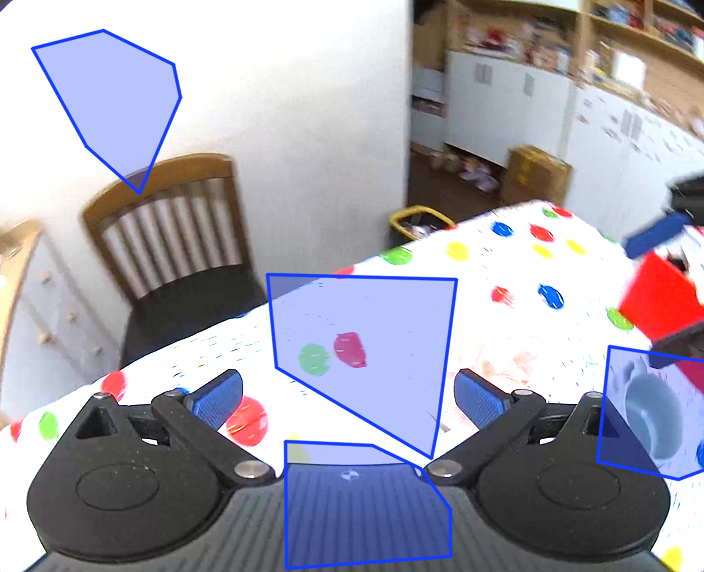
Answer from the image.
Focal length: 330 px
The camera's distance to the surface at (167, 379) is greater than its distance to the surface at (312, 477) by 9.2 in.
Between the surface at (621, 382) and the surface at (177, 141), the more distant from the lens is the surface at (177, 141).
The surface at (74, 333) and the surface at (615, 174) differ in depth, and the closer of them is the surface at (74, 333).
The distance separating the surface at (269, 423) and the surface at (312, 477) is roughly 8.9 in.
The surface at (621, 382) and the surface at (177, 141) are 38.8 in apart.
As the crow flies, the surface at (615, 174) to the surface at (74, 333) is 94.3 in.
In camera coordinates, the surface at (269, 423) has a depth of 10.2 in.
